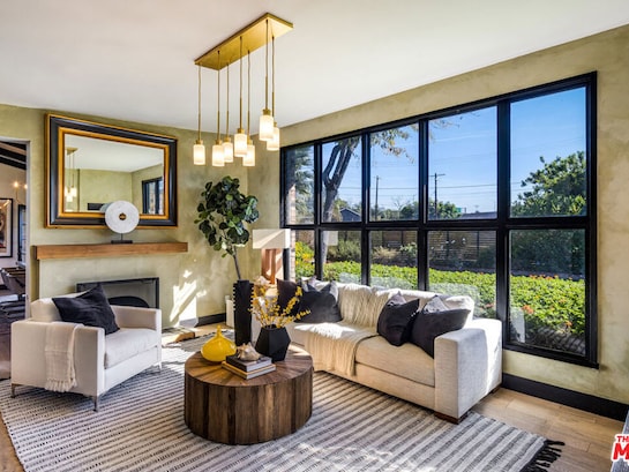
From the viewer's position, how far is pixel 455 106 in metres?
3.88

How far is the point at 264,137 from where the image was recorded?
2686 millimetres

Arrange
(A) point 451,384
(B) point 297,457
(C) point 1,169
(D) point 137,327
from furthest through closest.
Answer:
(C) point 1,169, (D) point 137,327, (A) point 451,384, (B) point 297,457

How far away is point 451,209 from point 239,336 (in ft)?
7.78

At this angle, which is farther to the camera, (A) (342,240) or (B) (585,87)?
(A) (342,240)

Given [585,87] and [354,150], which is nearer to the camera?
[585,87]

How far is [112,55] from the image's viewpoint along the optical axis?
10.3 feet

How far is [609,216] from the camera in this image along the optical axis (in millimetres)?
3052

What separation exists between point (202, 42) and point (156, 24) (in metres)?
0.37

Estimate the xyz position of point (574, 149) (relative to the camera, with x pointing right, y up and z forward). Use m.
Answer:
(2.05, 0.68, 3.25)

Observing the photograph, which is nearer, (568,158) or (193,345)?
(568,158)

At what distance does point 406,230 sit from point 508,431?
207 centimetres

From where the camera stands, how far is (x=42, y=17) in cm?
255

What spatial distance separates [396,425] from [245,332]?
1456 millimetres

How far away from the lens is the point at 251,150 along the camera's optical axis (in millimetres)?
2935

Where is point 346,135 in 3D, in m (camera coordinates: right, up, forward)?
(0.39, 1.22, 4.85)

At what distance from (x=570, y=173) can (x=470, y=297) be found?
133 cm

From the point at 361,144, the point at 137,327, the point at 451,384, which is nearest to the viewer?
the point at 451,384

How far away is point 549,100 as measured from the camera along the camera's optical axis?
133 inches

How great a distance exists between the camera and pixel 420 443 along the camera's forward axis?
2.64 metres

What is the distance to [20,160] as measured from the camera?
8.45 metres

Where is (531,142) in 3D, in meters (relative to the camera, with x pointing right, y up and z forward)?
(1.83, 0.79, 3.47)

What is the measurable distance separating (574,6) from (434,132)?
158 cm
